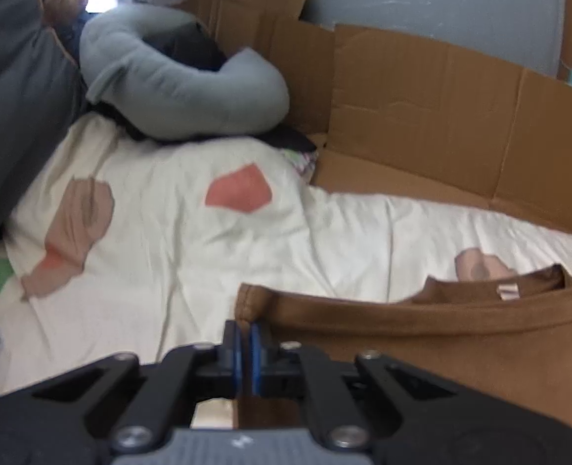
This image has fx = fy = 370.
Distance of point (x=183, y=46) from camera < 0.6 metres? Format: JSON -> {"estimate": true}
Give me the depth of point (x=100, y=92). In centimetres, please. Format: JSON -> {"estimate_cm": 31.2}
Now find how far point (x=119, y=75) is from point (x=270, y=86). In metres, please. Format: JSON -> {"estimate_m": 0.189}
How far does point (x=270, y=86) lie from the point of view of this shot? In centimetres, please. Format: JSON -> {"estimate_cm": 43.2}
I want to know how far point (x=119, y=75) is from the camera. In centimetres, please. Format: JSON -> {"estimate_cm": 31.9}
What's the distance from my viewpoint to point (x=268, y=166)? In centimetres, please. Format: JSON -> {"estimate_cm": 38.5}
